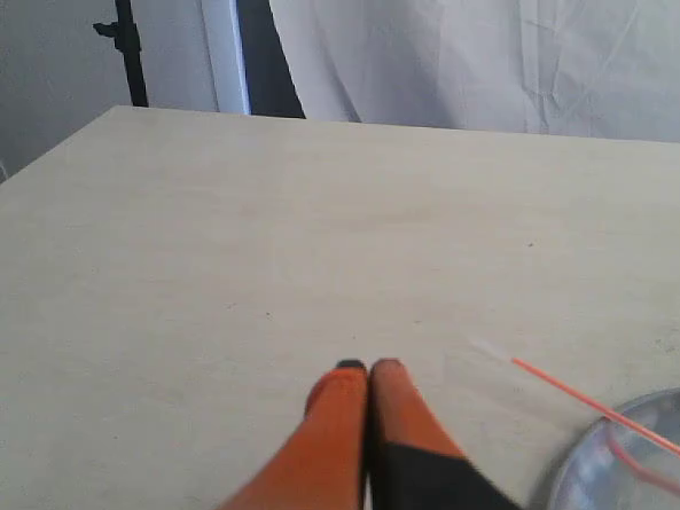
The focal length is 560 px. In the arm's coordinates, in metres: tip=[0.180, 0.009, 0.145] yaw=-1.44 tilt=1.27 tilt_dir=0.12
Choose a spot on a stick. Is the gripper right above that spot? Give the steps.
Stick: pixel (642, 431)
Going straight down, the gripper lands: below the image
Offset right in the image ~ 0.152 m
Offset up in the image ~ 0.106 m
Image right, in the arm's axes = (cos(yaw), sin(yaw)) = (cos(-1.44), sin(-1.44)) = (0.130, -0.991)
Image up, in the arm's axes = (-sin(yaw), cos(yaw)) = (0.991, 0.130)
Move = offset right * image right + offset up * image up = 0.152 * (0.130, -0.991) + 0.106 * (0.991, 0.130) = (0.125, -0.137) m
New position = tip + move = (0.180, 0.009) + (0.125, -0.137) = (0.305, -0.128) m
Length of the move = sqrt(0.125**2 + (-0.137)**2) = 0.185 m
Lined up (within 0.02 m)? 0.185 >= 0.02, so no
